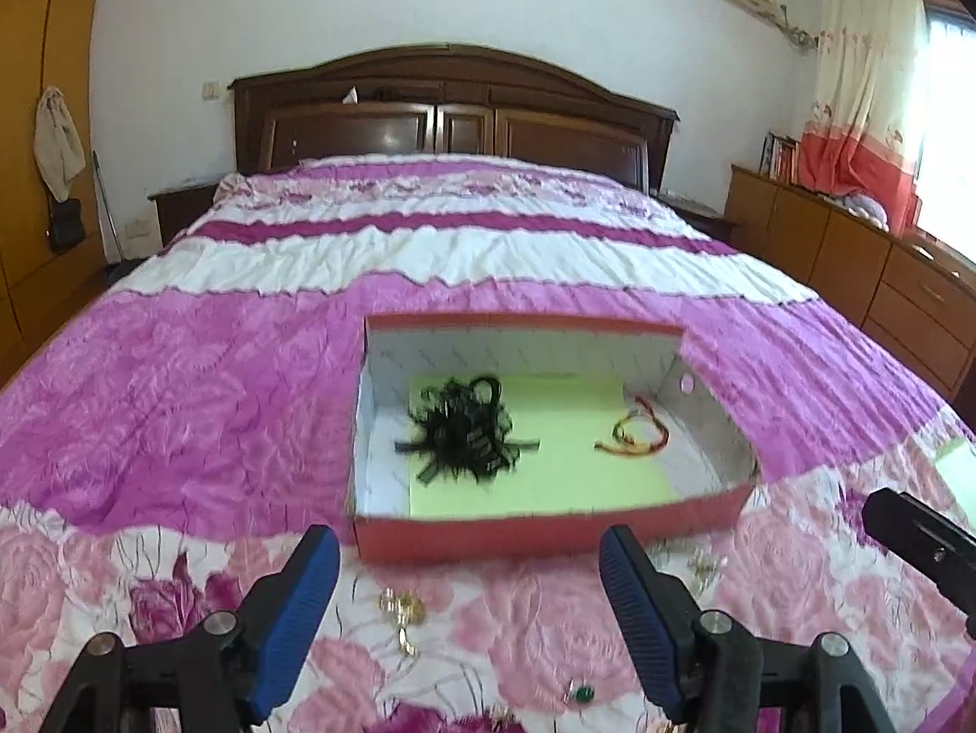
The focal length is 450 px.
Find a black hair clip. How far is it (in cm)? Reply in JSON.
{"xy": [465, 435], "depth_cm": 31.3}
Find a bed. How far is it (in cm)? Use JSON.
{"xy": [183, 396], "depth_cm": 33.1}
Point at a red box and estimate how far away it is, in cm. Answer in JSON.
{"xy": [544, 537], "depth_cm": 24.3}
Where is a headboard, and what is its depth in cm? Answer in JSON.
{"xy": [457, 113], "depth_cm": 154.0}
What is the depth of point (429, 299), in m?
0.528
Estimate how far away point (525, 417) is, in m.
0.362
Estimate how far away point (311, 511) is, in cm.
27.1
